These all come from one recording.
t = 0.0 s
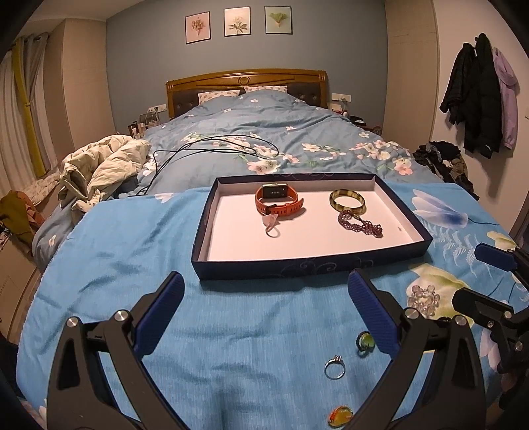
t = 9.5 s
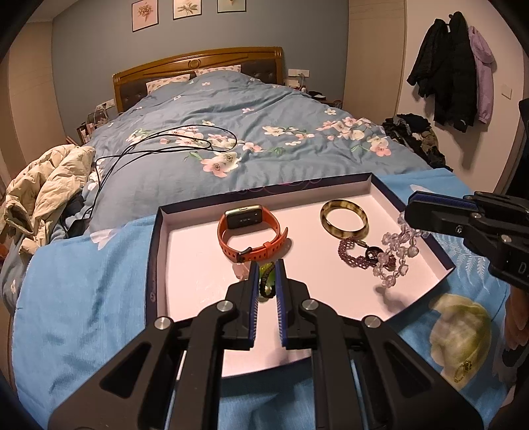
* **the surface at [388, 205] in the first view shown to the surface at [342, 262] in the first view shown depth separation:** 4.3 inches
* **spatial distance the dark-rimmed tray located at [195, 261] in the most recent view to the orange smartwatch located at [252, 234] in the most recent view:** 2.7 inches
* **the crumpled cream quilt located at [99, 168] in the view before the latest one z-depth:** 22.3 inches
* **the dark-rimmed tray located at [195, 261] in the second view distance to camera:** 7.8 inches
